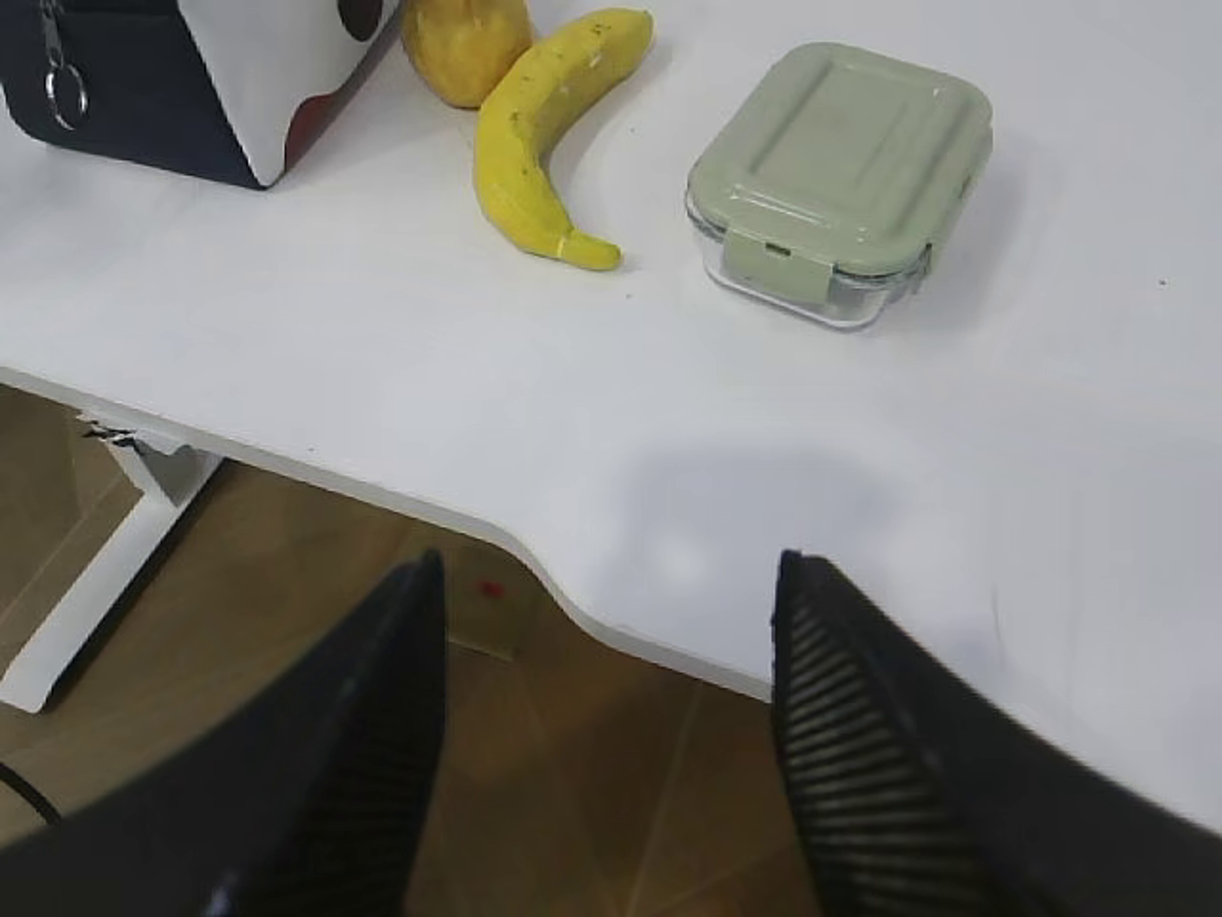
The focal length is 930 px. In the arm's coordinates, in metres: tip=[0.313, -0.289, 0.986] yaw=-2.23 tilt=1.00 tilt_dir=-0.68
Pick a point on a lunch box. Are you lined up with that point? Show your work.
Lunch box: at (842, 176)
Spot straight below the gripper: (574, 861)
Offset right in the image ≈ 0.108 m
Offset up in the image ≈ 0.248 m
Image right, in the arm's axes = (cos(yaw), sin(yaw)) = (cos(-2.23), sin(-2.23)) = (-0.612, -0.790)
Image up, in the arm's axes = (-sin(yaw), cos(yaw)) = (0.790, -0.612)
Move = offset right × image right + offset up × image up = 0.108 × (-0.612, -0.790) + 0.248 × (0.790, -0.612) = (0.130, -0.237) m
Goal = tip + move = (0.313, -0.289) + (0.130, -0.237) = (0.443, -0.526) m
Length of the move = √(0.130² + (-0.237)²) = 0.270 m
Lined up (within 0.02 m)? 0.270 ≥ 0.02, so no
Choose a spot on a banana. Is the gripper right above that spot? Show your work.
Banana: at (545, 128)
Spot straight below the gripper: (574, 861)
Offset right in the image ≈ -0.016 m
Offset up in the image ≈ 0.326 m
Image right, in the arm's axes = (cos(yaw), sin(yaw)) = (cos(-2.23), sin(-2.23)) = (-0.612, -0.790)
Image up, in the arm's axes = (-sin(yaw), cos(yaw)) = (0.790, -0.612)
Move = offset right × image right + offset up × image up = -0.016 × (-0.612, -0.790) + 0.326 × (0.790, -0.612) = (0.267, -0.187) m
Goal = tip + move = (0.313, -0.289) + (0.267, -0.187) = (0.580, -0.476) m
Length of the move = √(0.267² + (-0.187)²) = 0.326 m
Lined up (within 0.02 m)? 0.326 ≥ 0.02, so no
